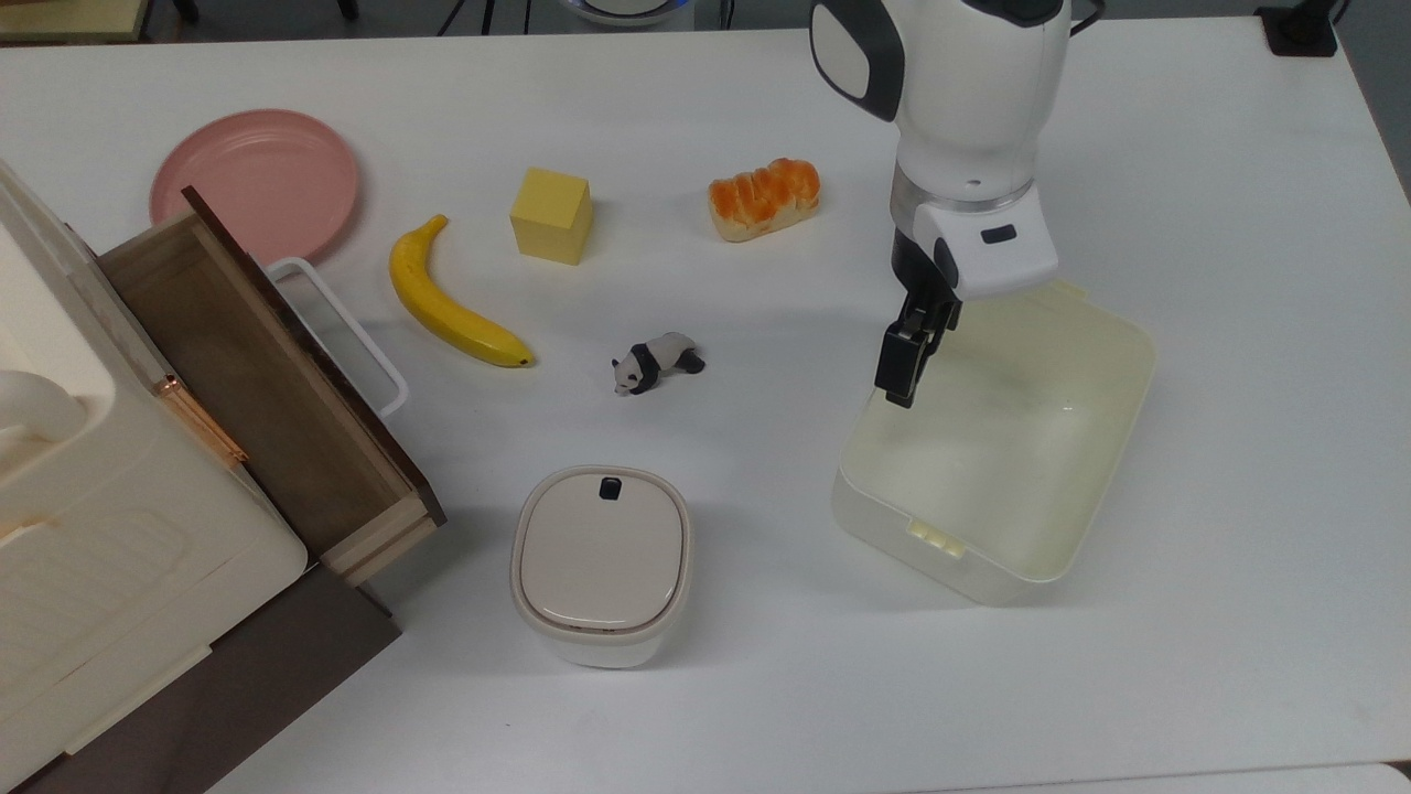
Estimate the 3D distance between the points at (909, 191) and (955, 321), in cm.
21.8
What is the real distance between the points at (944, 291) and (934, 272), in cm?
1.9
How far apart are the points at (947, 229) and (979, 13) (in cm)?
13.7
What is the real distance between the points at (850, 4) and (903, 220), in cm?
14.0
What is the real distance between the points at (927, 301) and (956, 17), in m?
0.221
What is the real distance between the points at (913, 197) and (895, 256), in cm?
7.4
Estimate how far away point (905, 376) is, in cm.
71.7
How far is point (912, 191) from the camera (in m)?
0.625
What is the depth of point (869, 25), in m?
0.585
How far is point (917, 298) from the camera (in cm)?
70.1
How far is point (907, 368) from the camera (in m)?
0.711
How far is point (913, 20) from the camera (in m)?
0.558
